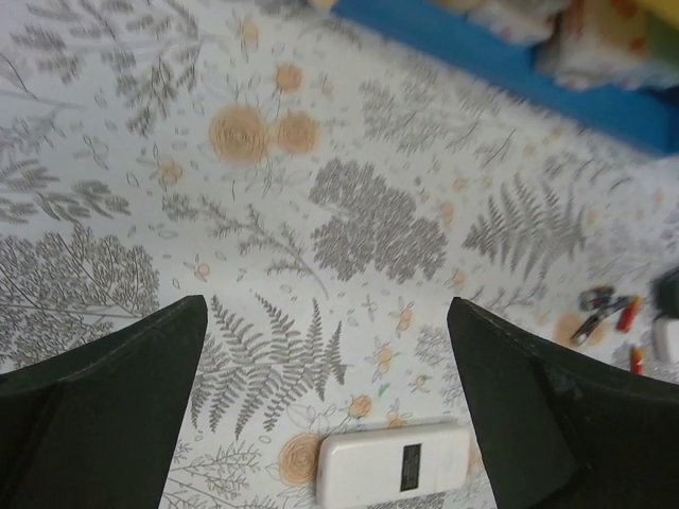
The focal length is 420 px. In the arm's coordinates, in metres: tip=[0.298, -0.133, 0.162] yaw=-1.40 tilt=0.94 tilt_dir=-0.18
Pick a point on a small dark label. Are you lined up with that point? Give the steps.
Small dark label: pixel (411, 451)
Where the gripper would land if lowered straight down: (237, 280)
Error right in the picture ≈ 0.131 m
Error up in the picture ≈ -0.135 m
Picture right, in the arm's axes = (cos(yaw), sin(yaw)) = (cos(-1.40), sin(-1.40)) = (0.170, -0.985)
Picture up, in the arm's axes = (-sin(yaw), cos(yaw)) = (0.985, 0.170)
Move = error right × picture right + error up × picture up = 0.131 × (0.170, -0.985) + (-0.135) × (0.985, 0.170) = (-0.111, -0.152) m
New position = tip + move = (0.298, -0.133) + (-0.111, -0.152) = (0.187, -0.285) m
Length of the move = √((-0.111)² + (-0.152)²) = 0.188 m
Lined up (within 0.02 m)? 0.188 ≥ 0.02, so no
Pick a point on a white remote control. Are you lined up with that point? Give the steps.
White remote control: pixel (385, 466)
Where the gripper would land if lowered straight down: (237, 280)
Error right in the picture ≈ 0.108 m
Error up in the picture ≈ -0.142 m
Picture right, in the arm's axes = (cos(yaw), sin(yaw)) = (cos(-1.40), sin(-1.40)) = (0.170, -0.985)
Picture up, in the arm's axes = (-sin(yaw), cos(yaw)) = (0.985, 0.170)
Move = error right × picture right + error up × picture up = 0.108 × (0.170, -0.985) + (-0.142) × (0.985, 0.170) = (-0.122, -0.131) m
New position = tip + move = (0.298, -0.133) + (-0.122, -0.131) = (0.176, -0.264) m
Length of the move = √((-0.122)² + (-0.131)²) = 0.179 m
Lined up (within 0.02 m)? 0.179 ≥ 0.02, so no
